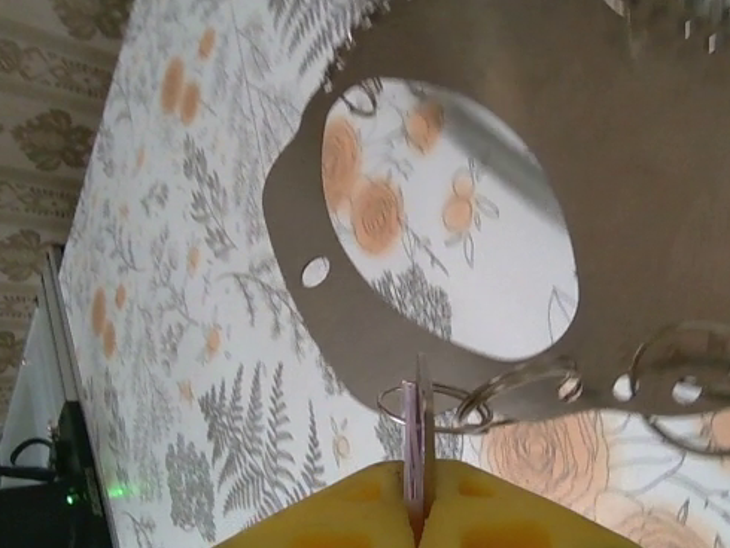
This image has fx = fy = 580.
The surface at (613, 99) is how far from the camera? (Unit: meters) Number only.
0.147
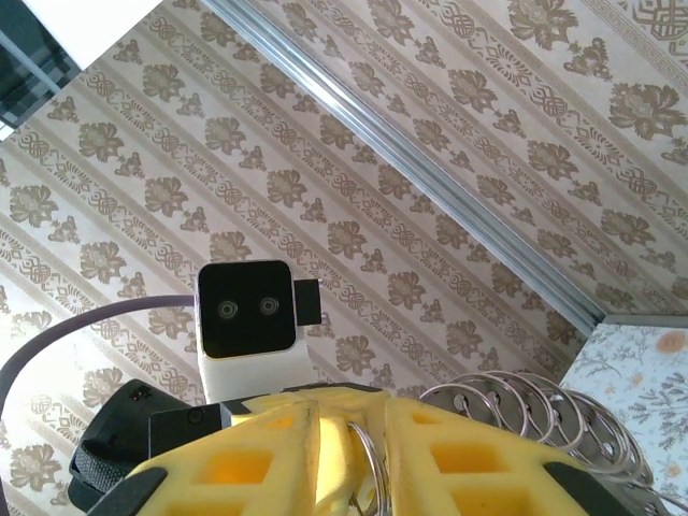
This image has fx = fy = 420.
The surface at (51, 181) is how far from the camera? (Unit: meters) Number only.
0.653
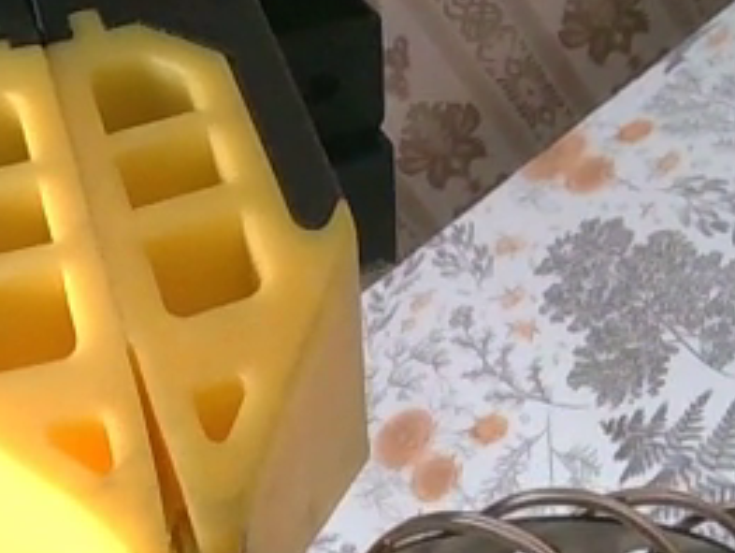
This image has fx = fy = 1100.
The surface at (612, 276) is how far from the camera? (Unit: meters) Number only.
0.640
